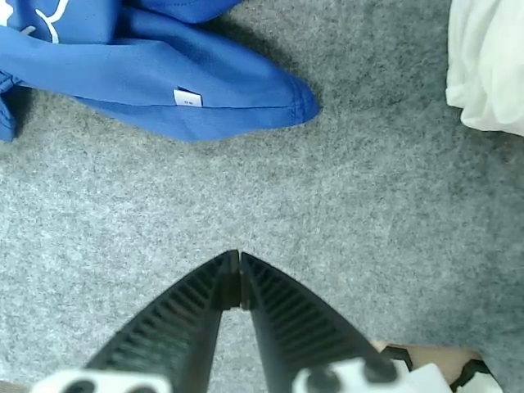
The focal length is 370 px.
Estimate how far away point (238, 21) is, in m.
0.21
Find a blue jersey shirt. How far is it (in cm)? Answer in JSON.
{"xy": [129, 59], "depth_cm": 17.2}
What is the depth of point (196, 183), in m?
0.24
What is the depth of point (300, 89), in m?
0.20
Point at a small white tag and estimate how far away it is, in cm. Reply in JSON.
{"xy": [184, 98], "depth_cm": 19.1}
